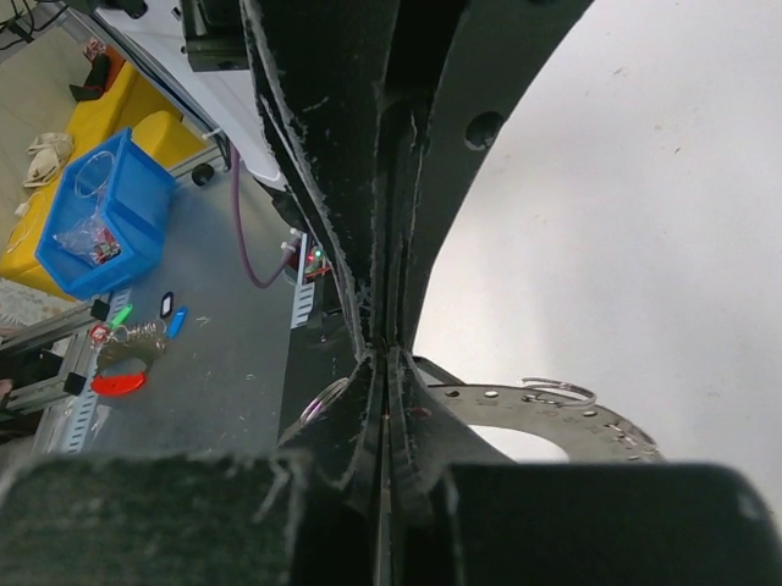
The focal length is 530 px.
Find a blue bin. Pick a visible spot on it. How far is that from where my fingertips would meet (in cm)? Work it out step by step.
Where the fingertips would meet: at (387, 360), depth ≈ 14.9 cm
Blue bin: at (133, 200), depth ≈ 80.3 cm
Ahead = object depth - fingertip depth = 80.3 - 14.9 = 65.4 cm
Right of the fingertips ≈ -39.4 cm
Down from the fingertips ≈ -16.6 cm
Total distance = sqrt(ahead^2 + right^2 + down^2) = sqrt(65.4^2 + (-39.4)^2 + (-16.6)^2) = 78.1 cm
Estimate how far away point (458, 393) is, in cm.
16.2
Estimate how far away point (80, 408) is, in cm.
72.9
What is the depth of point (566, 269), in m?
0.466
